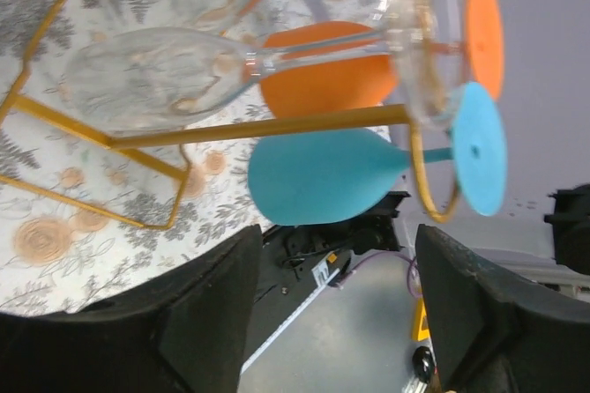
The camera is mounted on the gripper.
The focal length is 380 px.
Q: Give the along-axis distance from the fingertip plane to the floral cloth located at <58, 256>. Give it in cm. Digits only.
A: 8.0
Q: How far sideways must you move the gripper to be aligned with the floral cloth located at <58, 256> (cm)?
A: left by 25.0
